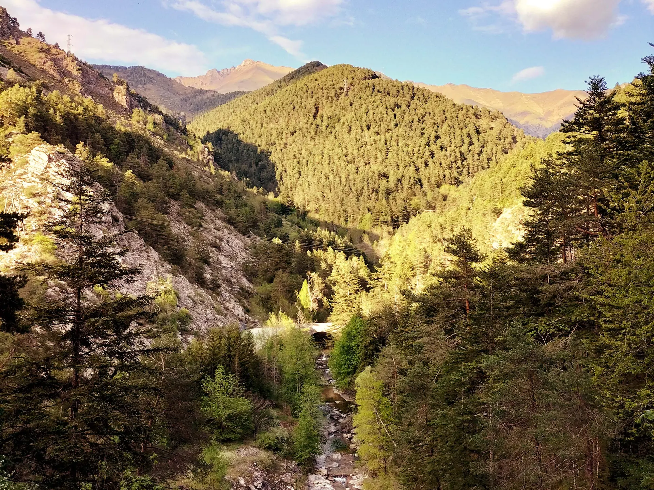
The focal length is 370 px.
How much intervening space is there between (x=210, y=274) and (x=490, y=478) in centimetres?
5376

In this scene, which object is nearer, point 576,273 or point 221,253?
point 576,273

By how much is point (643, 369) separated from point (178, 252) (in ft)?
185

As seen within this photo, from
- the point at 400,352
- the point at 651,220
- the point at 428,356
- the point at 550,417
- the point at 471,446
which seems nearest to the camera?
the point at 550,417

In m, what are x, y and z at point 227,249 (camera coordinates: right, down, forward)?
(-20.76, 0.95, 76.12)

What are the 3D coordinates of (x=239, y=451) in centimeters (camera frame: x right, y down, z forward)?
(-753, 1790, 3172)

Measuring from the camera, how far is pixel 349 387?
50.6 meters

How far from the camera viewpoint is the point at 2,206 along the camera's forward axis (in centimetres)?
3759

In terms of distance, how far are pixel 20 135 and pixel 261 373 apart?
43.4 meters

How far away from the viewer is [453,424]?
20.1m

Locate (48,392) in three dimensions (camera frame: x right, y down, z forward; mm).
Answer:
(-8171, 4328, 10773)

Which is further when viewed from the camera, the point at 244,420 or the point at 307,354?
the point at 307,354

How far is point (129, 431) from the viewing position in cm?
1129

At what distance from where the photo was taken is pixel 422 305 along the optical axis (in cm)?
3189

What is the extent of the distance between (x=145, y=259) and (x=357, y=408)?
34.3 meters

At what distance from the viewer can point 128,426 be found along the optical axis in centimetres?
1132

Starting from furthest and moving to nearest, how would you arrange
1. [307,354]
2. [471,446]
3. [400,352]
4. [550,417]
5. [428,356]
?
[307,354] > [400,352] > [428,356] > [471,446] > [550,417]

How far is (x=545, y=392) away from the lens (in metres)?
12.6

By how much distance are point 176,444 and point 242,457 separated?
253 inches

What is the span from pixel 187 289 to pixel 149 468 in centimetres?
3429

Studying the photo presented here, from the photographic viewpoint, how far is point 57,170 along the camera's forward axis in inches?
1822

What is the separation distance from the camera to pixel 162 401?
2262 cm

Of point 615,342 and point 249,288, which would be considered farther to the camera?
point 249,288
